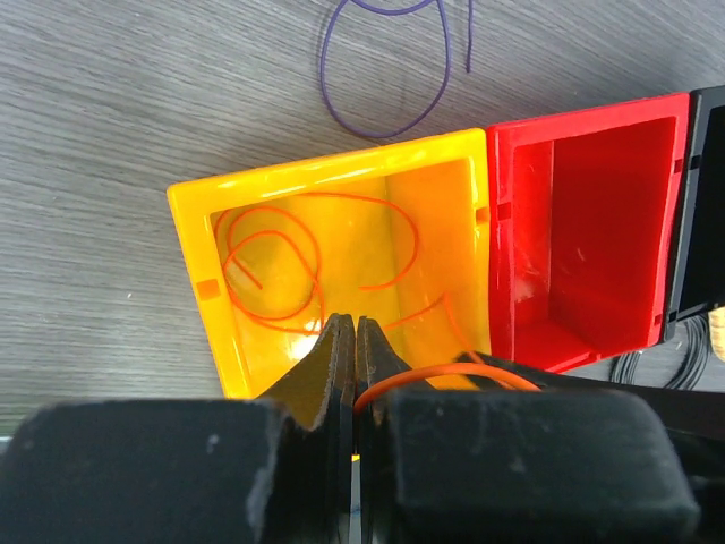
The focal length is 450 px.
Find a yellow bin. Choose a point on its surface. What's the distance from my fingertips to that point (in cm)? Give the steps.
Where the fingertips would meet: pixel (353, 329), depth ≈ 14.9 cm
Yellow bin: pixel (374, 232), depth ≈ 25.0 cm
Ahead = object depth - fingertip depth = 25.0 - 14.9 = 10.1 cm
Right of the fingertips ≈ 0.9 cm
Down from the fingertips ≈ -4.1 cm
Straight-line distance = √(ahead² + right² + down²) = √(10.1² + 0.9² + (-4.1)²) = 10.9 cm
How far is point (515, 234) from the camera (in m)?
0.29
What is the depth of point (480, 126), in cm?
26.0
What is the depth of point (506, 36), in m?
0.25
